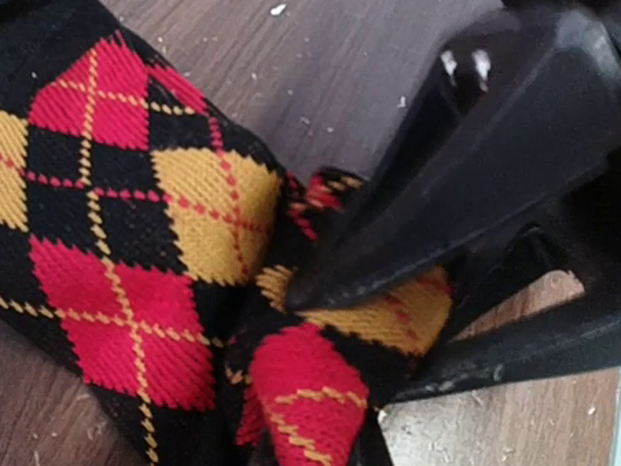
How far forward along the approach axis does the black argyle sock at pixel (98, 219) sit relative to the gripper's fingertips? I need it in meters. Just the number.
0.022

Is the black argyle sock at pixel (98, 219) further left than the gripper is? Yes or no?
yes

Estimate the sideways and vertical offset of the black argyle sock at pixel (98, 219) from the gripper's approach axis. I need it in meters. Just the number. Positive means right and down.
[-0.051, -0.040]

